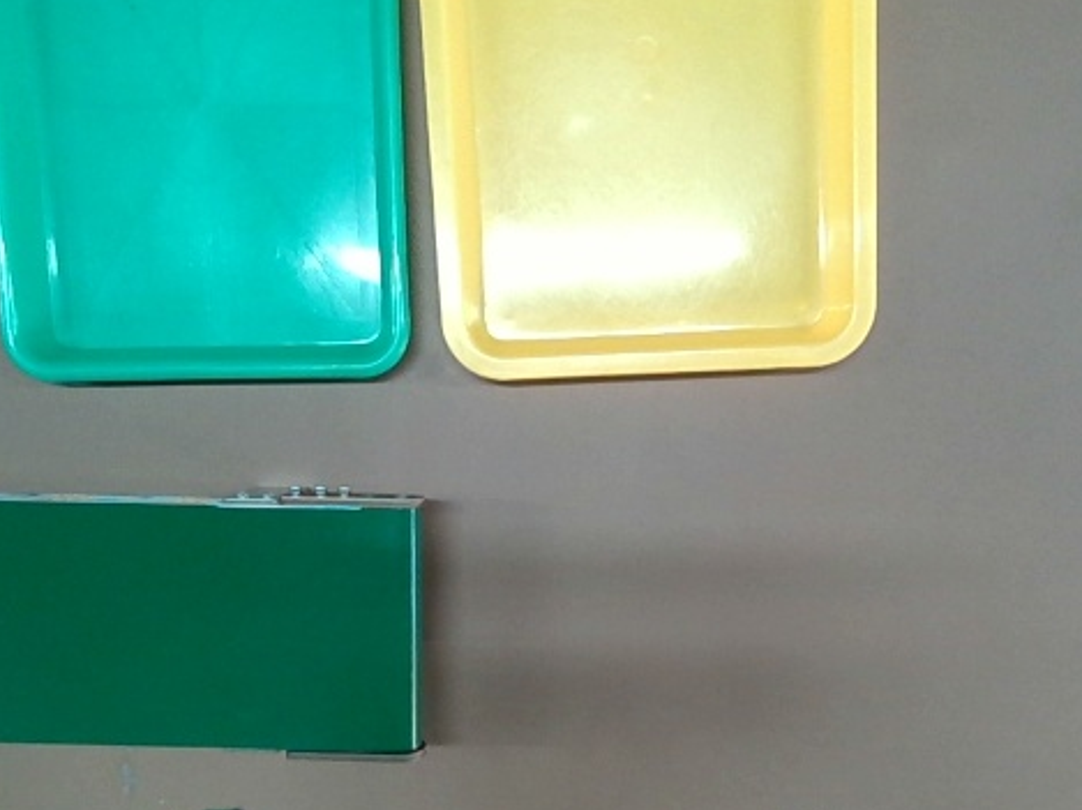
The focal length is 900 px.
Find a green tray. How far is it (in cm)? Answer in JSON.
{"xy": [190, 116], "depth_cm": 55.1}
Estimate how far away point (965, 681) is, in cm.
60.0
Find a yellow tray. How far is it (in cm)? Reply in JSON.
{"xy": [651, 123], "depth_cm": 55.1}
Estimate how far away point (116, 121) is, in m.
0.552
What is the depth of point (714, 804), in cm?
61.2
